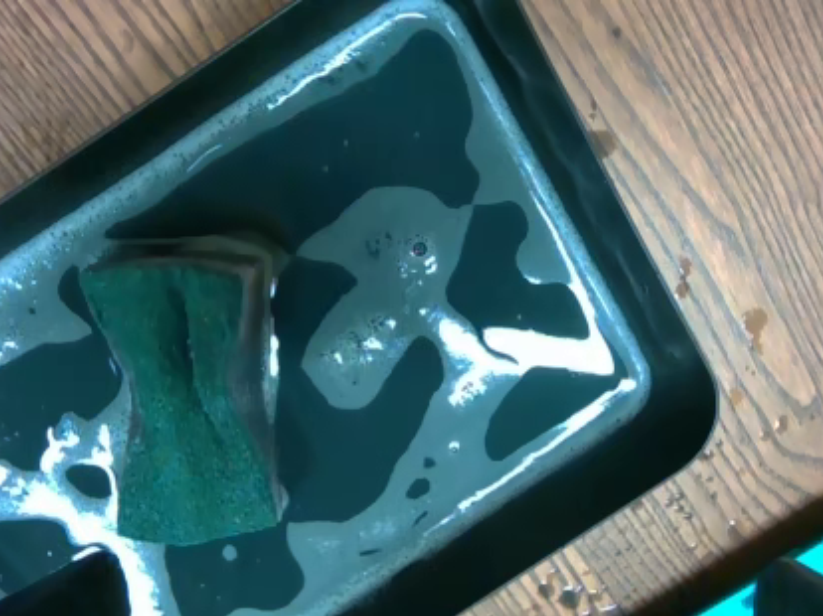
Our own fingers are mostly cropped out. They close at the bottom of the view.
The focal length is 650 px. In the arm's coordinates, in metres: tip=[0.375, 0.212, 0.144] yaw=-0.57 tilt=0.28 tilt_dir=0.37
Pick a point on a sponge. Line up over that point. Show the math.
Sponge: at (181, 310)
Where the gripper would land: (372, 362)
Offset right in the picture ~ -0.058 m
Offset up in the picture ~ 0.025 m
Picture right, in the arm's axes = (cos(yaw), sin(yaw)) = (cos(-0.57), sin(-0.57)) = (0.842, -0.540)
Picture up, in the arm's axes = (-sin(yaw), cos(yaw)) = (0.540, 0.842)
Move = offset right * picture right + offset up * picture up = -0.058 * (0.842, -0.540) + 0.025 * (0.540, 0.842) = (-0.035, 0.052) m
Target = tip + move = (0.375, 0.212) + (-0.035, 0.052) = (0.340, 0.264) m
Distance to move = sqrt((-0.035)**2 + 0.052**2) = 0.063 m
Lined up before the move (within 0.02 m)? 0.063 >= 0.02, so no
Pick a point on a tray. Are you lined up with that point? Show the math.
Tray: at (493, 404)
Where the gripper would land: (372, 362)
Offset right in the picture ~ 0.046 m
Offset up in the picture ~ -0.018 m
Picture right, in the arm's axes = (cos(yaw), sin(yaw)) = (cos(-0.57), sin(-0.57)) = (0.842, -0.540)
Picture up, in the arm's axes = (-sin(yaw), cos(yaw)) = (0.540, 0.842)
Move = offset right * picture right + offset up * picture up = 0.046 * (0.842, -0.540) + (-0.018) * (0.540, 0.842) = (0.029, -0.040) m
Target = tip + move = (0.375, 0.212) + (0.029, -0.040) = (0.404, 0.172) m
Distance to move = sqrt(0.029**2 + (-0.040)**2) = 0.049 m
Lined up (within 0.02 m)? 0.049 >= 0.02, so no
